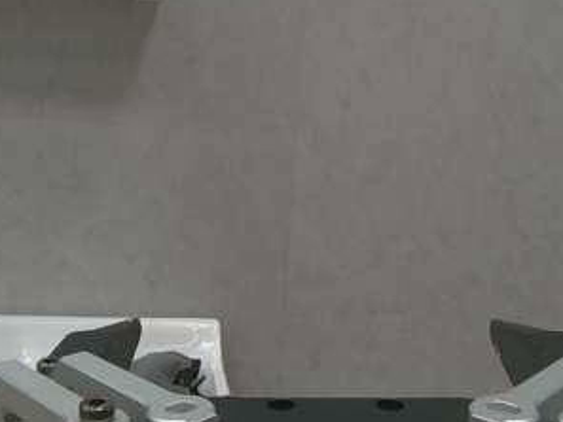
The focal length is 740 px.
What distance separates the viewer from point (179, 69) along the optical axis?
829 millimetres

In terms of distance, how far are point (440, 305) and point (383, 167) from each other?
19.4 centimetres

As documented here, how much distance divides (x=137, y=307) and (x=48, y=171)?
0.611 ft

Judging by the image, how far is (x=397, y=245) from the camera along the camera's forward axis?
915mm

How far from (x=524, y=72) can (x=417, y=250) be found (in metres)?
0.26

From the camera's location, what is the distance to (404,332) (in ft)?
3.07

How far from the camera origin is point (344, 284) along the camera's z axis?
2.981 ft

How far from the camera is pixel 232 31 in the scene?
0.83 meters

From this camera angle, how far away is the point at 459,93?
2.960 feet

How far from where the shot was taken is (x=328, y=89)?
867mm

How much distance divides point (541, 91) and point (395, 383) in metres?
0.41

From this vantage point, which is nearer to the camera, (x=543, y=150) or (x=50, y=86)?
(x=50, y=86)

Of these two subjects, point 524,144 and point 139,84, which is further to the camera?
point 524,144

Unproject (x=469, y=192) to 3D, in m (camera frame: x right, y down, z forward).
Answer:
(0.235, -0.025, 0.924)

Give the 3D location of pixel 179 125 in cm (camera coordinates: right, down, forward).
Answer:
(-11.8, -9.9, 83.8)

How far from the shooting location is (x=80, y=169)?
82.4 centimetres

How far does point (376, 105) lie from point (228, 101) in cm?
17.9

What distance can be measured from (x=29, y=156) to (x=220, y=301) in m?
0.28

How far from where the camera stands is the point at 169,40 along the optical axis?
822 mm

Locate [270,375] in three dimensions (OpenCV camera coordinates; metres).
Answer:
(-0.015, 0.199, 0.907)
